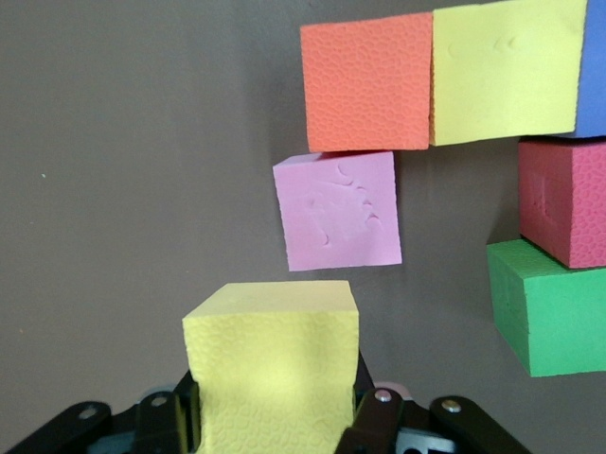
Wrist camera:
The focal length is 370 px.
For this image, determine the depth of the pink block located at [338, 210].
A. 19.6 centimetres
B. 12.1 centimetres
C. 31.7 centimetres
A.
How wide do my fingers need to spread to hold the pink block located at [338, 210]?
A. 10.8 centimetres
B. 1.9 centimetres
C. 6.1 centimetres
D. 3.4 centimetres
C.
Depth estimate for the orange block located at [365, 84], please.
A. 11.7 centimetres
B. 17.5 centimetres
B.
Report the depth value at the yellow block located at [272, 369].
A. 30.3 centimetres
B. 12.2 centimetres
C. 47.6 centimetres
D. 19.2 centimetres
B.
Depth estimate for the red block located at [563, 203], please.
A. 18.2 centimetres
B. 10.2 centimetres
A.
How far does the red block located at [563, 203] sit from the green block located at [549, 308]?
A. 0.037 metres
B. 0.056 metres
B.
